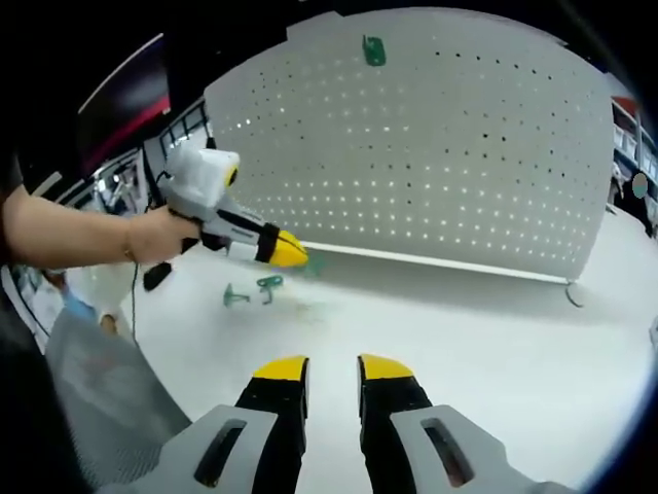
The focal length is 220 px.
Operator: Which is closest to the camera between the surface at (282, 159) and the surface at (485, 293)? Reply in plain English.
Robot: Should be the surface at (485, 293).
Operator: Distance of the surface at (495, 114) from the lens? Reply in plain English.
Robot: Maybe 16.3 cm.
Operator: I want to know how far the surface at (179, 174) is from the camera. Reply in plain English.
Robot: Somewhere near 16.3 cm.
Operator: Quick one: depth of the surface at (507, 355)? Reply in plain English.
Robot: Close to 17.1 cm.
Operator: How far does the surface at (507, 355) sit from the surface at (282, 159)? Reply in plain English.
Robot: It comes to 42.8 cm.
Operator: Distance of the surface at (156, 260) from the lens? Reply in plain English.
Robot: Around 19.5 cm.
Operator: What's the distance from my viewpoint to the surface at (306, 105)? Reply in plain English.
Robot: 25.9 cm or so.
